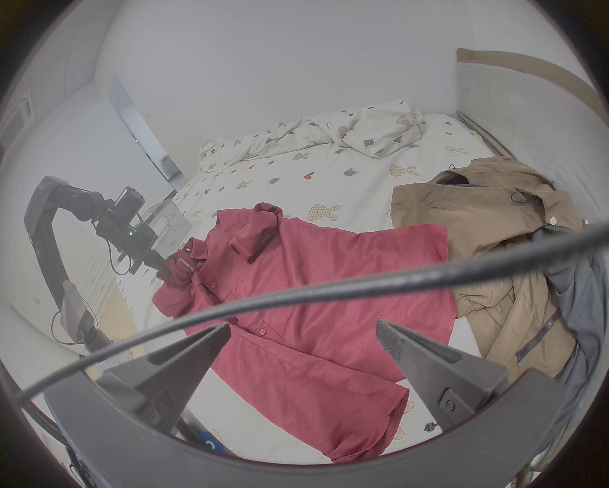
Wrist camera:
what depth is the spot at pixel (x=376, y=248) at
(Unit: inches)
10.5
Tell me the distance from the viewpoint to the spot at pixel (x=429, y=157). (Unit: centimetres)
40.3
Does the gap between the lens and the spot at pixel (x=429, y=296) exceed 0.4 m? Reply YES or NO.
NO
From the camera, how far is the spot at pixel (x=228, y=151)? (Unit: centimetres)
104.4
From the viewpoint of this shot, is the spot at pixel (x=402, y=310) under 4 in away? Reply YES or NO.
NO
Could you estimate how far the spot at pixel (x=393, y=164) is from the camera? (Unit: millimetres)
430
